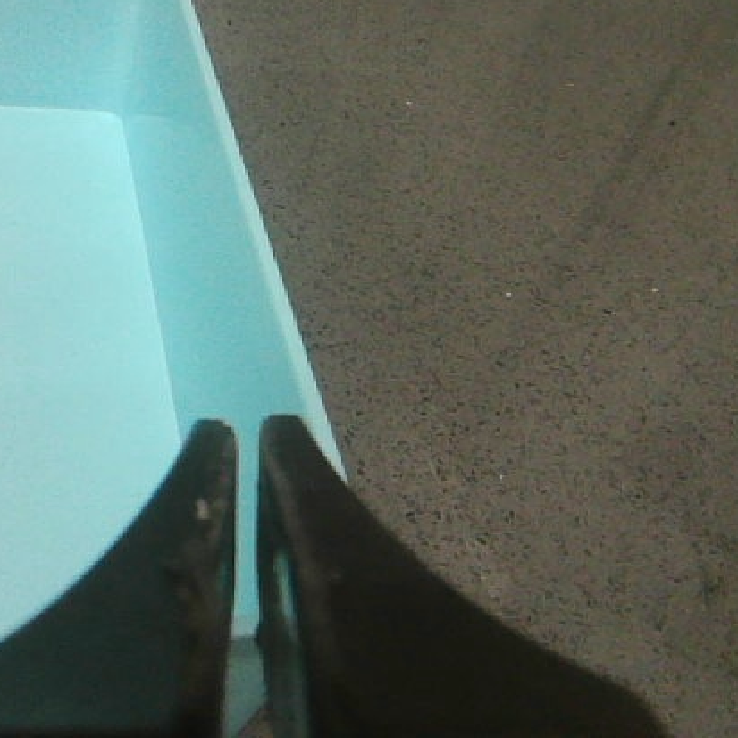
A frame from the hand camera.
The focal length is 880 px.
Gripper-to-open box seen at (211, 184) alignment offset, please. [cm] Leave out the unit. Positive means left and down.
+0.8, +0.0
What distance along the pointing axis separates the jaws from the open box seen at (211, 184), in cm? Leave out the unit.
17.3
